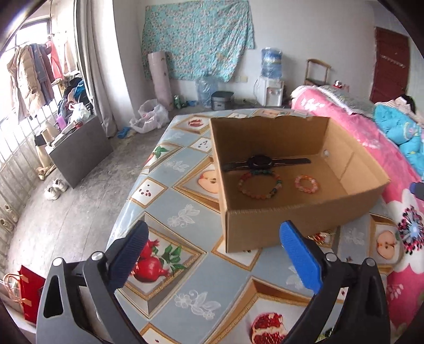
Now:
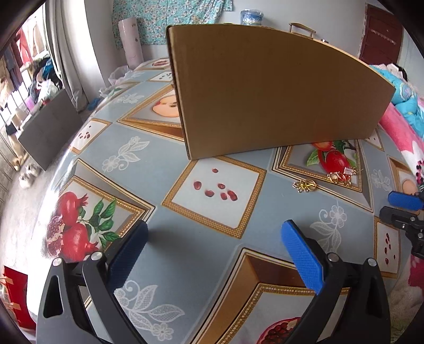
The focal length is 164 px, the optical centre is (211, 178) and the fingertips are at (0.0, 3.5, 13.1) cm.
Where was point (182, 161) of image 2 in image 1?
[220, 227]
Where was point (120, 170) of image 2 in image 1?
[182, 227]
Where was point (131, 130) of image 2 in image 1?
[184, 198]
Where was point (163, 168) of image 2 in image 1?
[210, 230]
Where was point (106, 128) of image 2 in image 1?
[164, 191]
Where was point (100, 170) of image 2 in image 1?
[166, 224]
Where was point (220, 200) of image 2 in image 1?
[241, 251]
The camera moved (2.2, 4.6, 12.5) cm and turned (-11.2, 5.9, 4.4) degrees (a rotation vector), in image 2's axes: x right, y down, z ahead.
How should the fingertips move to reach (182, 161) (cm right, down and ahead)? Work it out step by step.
Match in image 1: (220, 227)
Lens distortion: too large to triangulate
Depth by eye ≈ 16.1 cm
Right of the camera = (x - centre x) * depth / focal length = (182 - 211) * 16.1 / 164 = -2.8 cm
Down from the camera = (y - centre y) * depth / focal length = (161 - 178) * 16.1 / 164 = -1.7 cm
From the fingertips = (right, down, depth) - fingertips = (-2.8, -1.7, 16.1) - (0.0, 3.5, 13.1) = (-2.8, -5.2, 3.0) cm
If I closed now, would that point be between the fingertips? no
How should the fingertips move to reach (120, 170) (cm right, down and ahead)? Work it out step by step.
Match in image 1: (182, 227)
Lens distortion: too large to triangulate
Depth by eye ≈ 15.4 cm
Right of the camera ≈ -9.6 cm
Down from the camera ≈ -0.8 cm
From the fingertips = (right, down, depth) - fingertips = (-9.6, -0.8, 15.4) - (0.0, 3.5, 13.1) = (-9.6, -4.3, 2.3) cm
If I closed now, would that point be between the fingertips? no
